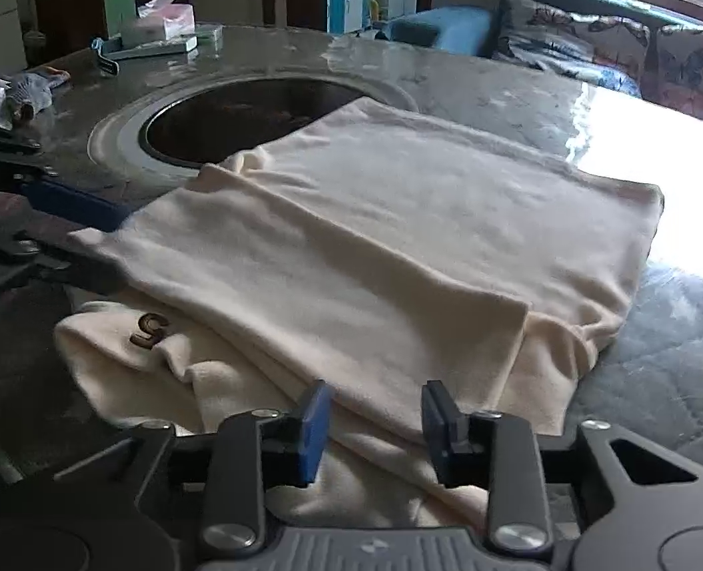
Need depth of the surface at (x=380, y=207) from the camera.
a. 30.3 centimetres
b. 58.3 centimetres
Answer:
a. 30.3 centimetres
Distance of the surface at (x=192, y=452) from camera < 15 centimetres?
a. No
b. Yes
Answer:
b. Yes
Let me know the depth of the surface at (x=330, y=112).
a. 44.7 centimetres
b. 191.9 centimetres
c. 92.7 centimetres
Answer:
a. 44.7 centimetres
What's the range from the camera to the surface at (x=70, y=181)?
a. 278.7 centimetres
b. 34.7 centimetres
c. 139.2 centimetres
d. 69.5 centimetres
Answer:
b. 34.7 centimetres
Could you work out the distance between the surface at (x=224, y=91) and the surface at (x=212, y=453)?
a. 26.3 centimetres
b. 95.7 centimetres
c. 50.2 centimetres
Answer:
c. 50.2 centimetres
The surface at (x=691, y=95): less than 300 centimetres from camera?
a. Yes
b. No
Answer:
a. Yes
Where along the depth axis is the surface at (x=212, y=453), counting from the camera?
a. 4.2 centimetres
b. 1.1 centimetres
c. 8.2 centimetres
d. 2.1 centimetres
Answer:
c. 8.2 centimetres
